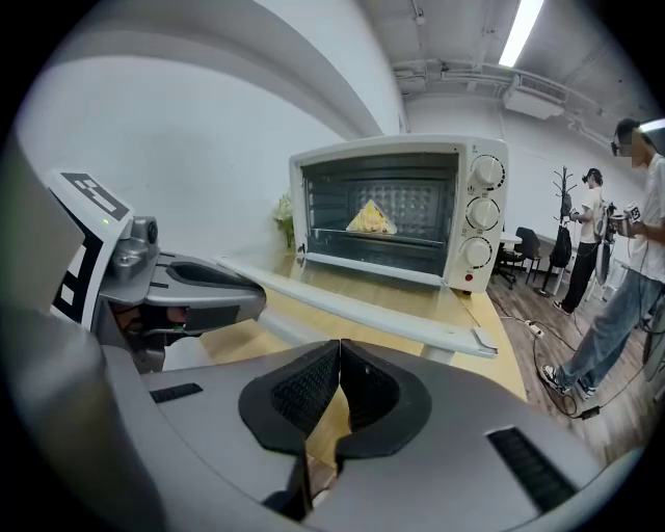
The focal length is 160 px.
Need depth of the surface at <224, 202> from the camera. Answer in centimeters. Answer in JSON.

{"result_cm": 35.4}

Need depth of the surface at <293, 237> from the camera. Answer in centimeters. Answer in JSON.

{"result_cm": 57.4}

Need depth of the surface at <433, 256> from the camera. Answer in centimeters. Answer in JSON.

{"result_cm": 26.6}

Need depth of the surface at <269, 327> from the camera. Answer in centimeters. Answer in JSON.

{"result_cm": 13.7}

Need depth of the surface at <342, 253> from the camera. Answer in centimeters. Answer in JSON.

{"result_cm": 37.1}

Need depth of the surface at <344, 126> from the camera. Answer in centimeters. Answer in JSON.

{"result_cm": 77.5}

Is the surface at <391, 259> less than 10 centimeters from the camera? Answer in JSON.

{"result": false}

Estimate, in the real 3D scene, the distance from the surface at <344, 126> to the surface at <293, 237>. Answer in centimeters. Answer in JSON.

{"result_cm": 79.8}

